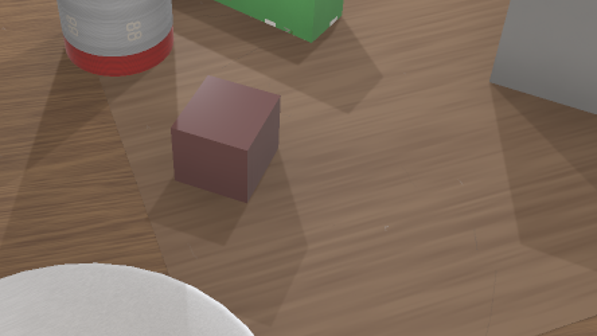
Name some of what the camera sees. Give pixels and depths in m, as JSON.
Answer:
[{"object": "block", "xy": [226, 137], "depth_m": 0.423}]

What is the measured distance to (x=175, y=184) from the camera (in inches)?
17.78

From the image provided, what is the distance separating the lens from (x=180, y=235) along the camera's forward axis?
0.428 metres

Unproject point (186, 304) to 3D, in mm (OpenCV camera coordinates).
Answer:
(-49, 60, 381)

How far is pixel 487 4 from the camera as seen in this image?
0.577 metres

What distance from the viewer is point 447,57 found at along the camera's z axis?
536 millimetres

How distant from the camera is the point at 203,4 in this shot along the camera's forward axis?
1.849ft

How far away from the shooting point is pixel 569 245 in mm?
436

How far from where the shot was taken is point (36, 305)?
0.380 m

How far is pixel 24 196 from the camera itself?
44.1cm

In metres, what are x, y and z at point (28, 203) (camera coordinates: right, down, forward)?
(-0.137, 0.018, 0.438)
